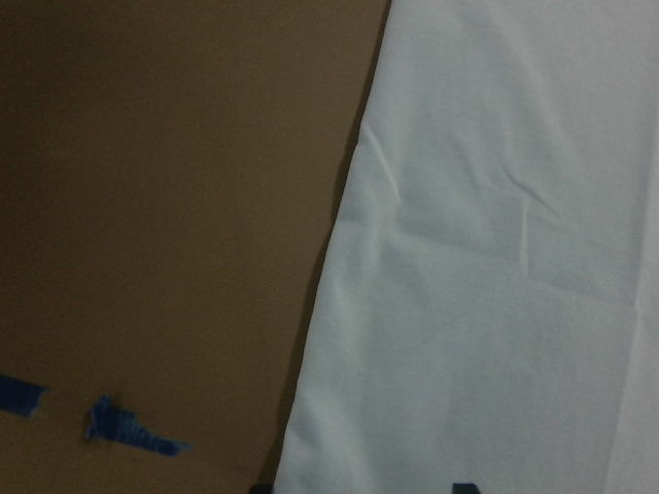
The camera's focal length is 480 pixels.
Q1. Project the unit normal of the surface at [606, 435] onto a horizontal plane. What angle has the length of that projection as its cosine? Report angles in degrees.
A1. 89

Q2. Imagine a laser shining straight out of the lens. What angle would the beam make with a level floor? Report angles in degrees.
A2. 74

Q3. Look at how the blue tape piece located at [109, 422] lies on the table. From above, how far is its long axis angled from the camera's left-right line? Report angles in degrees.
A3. 33

